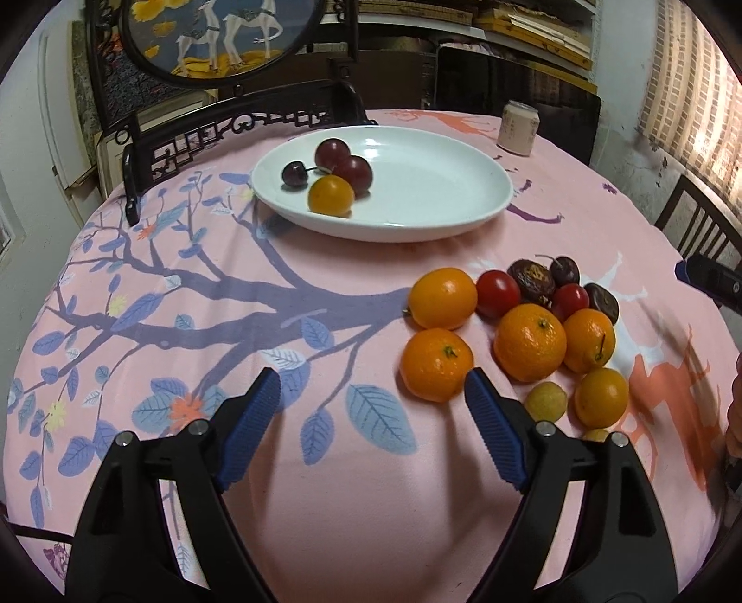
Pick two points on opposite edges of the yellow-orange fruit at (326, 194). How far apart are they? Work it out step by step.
True span ≈ 3.6 cm
Edges: (308, 191), (354, 200)
Span in pixels = √((354 − 308)² + (200 − 191)²) = 47 px
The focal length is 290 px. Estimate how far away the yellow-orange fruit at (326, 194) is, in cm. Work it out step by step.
Distance from the camera = focal length × true span ÷ span in pixels = 290 × 3.6 ÷ 47 = 22.2 cm
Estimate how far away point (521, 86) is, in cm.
150.4
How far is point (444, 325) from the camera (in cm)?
15.4
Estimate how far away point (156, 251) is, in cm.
21.5
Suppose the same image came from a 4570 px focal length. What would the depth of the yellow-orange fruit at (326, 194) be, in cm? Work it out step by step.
Distance from the camera = focal length × true span ÷ span in pixels = 4570 × 3.6 ÷ 47 = 350.0 cm
